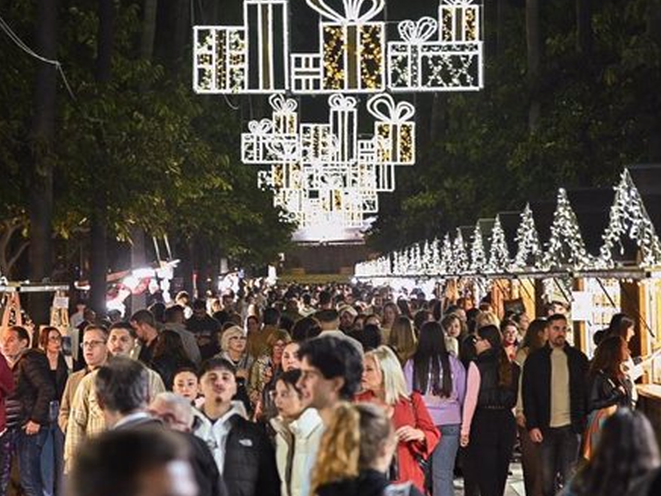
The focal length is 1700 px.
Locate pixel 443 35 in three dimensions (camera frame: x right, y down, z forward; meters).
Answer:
(1.61, -3.03, 24.33)

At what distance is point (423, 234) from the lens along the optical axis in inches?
2954

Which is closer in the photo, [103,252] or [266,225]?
[103,252]

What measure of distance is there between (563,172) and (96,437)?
27.0 metres

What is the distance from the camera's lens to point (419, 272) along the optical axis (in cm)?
6040

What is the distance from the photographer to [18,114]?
25223 millimetres

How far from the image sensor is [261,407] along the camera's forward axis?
534 inches

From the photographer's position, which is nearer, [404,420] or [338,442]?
[338,442]

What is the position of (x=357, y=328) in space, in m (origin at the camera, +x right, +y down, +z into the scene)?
(0.33, 0.99, 21.06)

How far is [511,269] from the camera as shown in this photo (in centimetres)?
2617

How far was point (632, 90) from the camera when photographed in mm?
22077

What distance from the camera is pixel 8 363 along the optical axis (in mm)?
14851

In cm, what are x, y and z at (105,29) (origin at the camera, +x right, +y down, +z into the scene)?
(-377, -365, 2839)

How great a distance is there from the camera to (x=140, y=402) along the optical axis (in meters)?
7.51

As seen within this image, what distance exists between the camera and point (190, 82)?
150ft

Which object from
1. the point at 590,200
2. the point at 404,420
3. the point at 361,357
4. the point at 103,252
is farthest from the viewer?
the point at 103,252

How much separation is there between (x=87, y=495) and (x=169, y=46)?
4457cm

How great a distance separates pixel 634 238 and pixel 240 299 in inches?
1168

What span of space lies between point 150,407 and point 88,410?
407 cm

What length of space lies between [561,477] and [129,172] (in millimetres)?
15460

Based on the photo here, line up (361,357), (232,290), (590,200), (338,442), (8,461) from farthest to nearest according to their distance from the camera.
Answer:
1. (232,290)
2. (590,200)
3. (8,461)
4. (361,357)
5. (338,442)

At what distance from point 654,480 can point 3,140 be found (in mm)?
18577

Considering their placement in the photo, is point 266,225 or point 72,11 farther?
point 266,225
